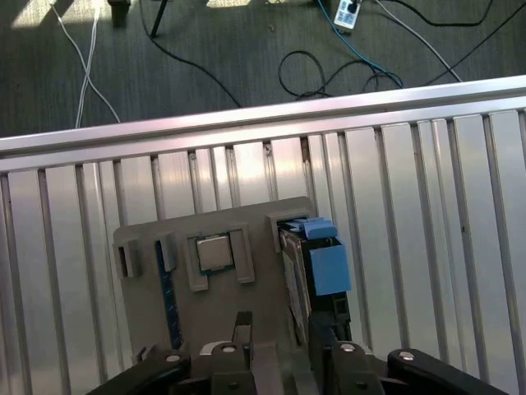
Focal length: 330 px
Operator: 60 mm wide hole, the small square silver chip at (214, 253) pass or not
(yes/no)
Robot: yes
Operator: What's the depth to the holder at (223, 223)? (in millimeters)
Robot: 334 mm
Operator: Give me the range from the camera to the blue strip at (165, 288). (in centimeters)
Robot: 31.2 cm
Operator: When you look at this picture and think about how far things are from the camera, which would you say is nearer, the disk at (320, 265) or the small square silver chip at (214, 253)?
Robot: the disk
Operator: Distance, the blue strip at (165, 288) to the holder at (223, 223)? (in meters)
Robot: 0.084 m
